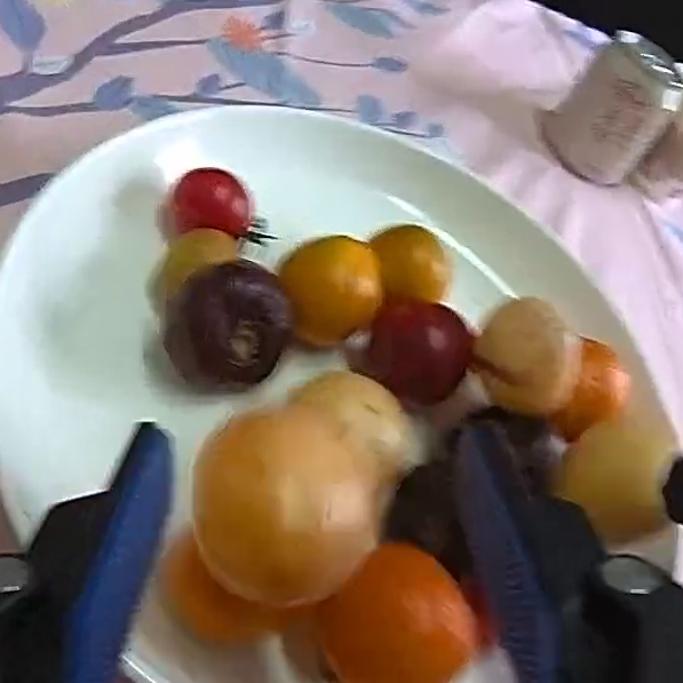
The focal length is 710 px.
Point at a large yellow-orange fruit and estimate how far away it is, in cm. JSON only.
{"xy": [282, 497], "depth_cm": 13.0}
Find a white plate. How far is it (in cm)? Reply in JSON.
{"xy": [66, 373], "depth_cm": 20.2}
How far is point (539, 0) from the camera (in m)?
1.088
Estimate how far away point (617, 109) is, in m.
0.401
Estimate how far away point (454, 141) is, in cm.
39.9
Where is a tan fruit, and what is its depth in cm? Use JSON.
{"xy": [524, 358], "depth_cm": 21.1}
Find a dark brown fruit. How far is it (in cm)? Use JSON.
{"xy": [231, 311], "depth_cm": 20.6}
